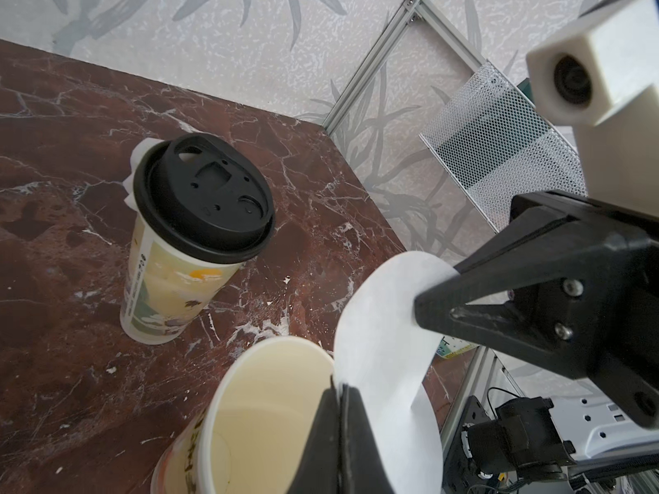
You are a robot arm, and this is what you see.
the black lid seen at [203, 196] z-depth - 16.8 centimeters
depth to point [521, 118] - 53.1 centimeters
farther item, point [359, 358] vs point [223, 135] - point [223, 135]
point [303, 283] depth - 43.9 centimeters
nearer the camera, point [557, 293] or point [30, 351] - point [557, 293]
